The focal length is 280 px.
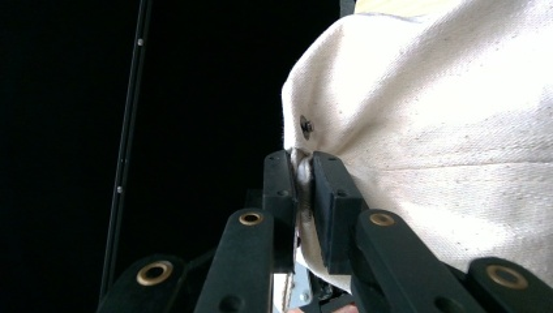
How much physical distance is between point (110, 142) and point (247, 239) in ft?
3.593

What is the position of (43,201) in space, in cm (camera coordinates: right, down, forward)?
(-76.2, 14.9, 92.3)

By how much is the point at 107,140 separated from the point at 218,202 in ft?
1.604

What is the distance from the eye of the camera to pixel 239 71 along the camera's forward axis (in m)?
1.206

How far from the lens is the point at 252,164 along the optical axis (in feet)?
4.207

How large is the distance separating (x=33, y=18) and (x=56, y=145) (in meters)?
0.386

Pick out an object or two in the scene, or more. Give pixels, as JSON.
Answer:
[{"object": "cap", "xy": [442, 131]}]

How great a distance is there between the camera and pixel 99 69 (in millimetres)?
951

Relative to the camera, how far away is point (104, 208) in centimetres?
101.3

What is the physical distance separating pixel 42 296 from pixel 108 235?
0.278m

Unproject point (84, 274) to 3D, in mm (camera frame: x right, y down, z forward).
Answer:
(-690, 426, 1012)

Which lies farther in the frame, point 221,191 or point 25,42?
point 221,191

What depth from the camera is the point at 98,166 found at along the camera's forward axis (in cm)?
98.7

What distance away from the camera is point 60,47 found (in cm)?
89.3

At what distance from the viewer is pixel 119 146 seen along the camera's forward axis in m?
1.009

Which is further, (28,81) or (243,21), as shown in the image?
(243,21)

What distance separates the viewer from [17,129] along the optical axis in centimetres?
86.4

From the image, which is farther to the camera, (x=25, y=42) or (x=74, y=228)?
(x=74, y=228)
